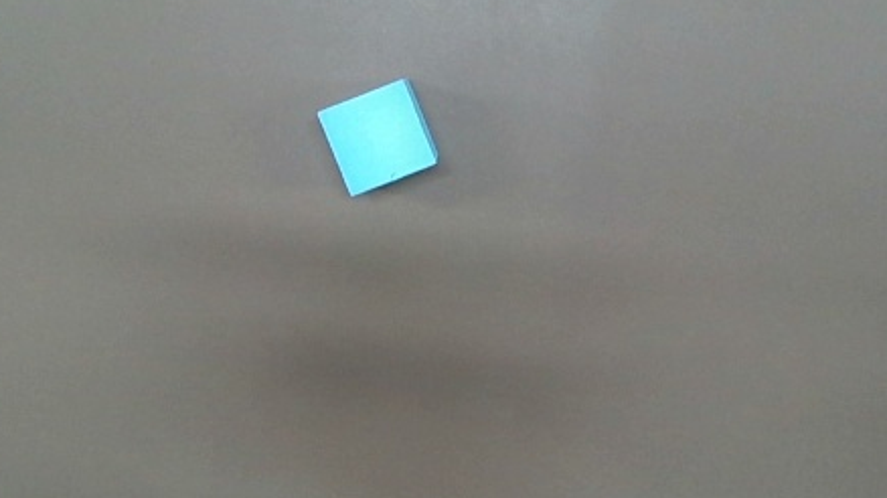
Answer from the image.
| distance from camera to the blue block at x=379, y=140 | 21 inches |
